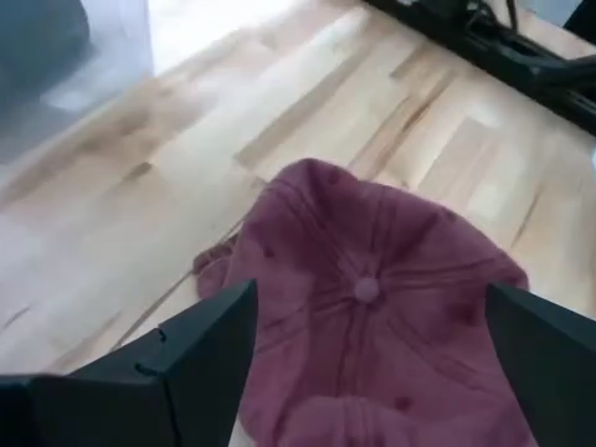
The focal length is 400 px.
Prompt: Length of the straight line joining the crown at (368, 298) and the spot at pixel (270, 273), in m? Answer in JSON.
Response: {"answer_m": 0.069}

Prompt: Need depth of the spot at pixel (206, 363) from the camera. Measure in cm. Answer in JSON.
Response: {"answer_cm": 7.5}

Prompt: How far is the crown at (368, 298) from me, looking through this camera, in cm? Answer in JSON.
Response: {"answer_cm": 25.3}

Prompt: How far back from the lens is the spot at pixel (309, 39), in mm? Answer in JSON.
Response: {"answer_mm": 414}

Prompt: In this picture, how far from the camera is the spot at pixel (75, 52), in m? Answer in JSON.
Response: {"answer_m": 0.286}

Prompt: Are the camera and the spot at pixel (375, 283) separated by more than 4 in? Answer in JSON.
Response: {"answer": true}

